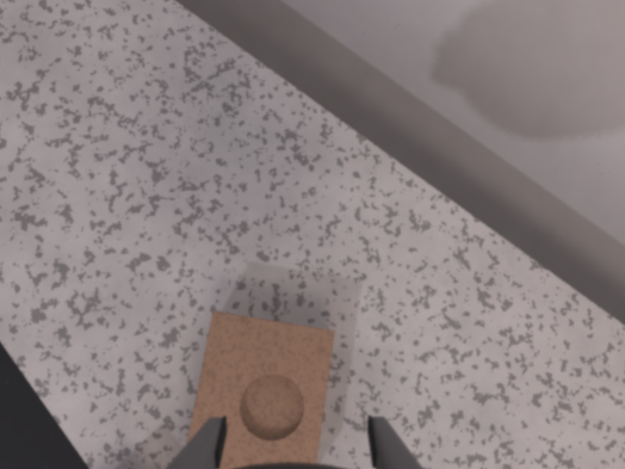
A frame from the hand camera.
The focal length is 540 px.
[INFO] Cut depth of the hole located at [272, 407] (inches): 0.2
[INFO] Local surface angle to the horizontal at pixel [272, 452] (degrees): 0
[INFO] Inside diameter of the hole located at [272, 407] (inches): 1.4
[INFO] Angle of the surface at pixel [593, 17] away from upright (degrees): 0
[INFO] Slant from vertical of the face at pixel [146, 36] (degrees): 90
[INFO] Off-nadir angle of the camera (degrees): 16
